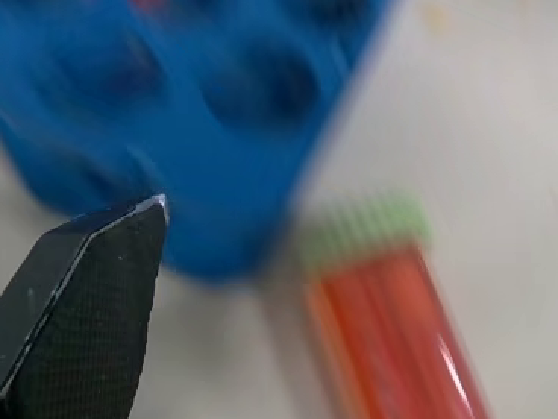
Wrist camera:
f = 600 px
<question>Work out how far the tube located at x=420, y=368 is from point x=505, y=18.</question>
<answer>About 147 millimetres.</answer>
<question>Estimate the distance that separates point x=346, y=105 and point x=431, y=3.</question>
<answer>I get 65 millimetres.</answer>
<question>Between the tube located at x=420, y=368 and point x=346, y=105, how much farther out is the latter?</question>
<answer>Roughly 40 millimetres farther from the camera.</answer>
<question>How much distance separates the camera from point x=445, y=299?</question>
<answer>Depth: 171 millimetres.</answer>
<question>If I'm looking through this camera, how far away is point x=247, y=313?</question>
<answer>162 millimetres.</answer>
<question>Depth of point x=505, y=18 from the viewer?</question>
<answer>Estimated at 229 millimetres.</answer>
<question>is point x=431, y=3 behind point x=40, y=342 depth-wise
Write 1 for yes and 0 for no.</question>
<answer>1</answer>
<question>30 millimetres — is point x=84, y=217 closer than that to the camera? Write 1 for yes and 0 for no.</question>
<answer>0</answer>
